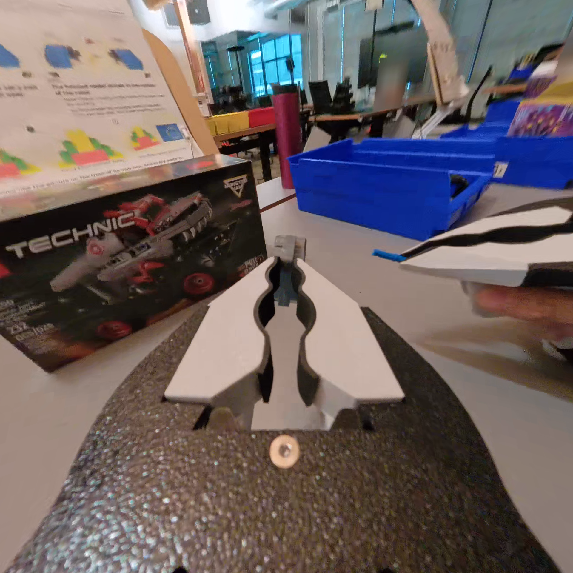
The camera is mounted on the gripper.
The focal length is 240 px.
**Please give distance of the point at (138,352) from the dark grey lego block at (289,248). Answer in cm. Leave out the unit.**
19.9

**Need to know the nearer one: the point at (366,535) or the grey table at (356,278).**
point at (366,535)

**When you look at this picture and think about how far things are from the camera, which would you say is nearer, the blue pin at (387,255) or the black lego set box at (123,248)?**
blue pin

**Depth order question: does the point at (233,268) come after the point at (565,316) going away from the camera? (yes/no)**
yes

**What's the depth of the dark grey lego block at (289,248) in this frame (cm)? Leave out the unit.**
15.9

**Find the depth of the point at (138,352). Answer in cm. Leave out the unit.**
24.6

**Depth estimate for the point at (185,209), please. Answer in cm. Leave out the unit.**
24.3

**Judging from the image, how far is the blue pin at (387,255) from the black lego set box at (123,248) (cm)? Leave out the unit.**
23.4

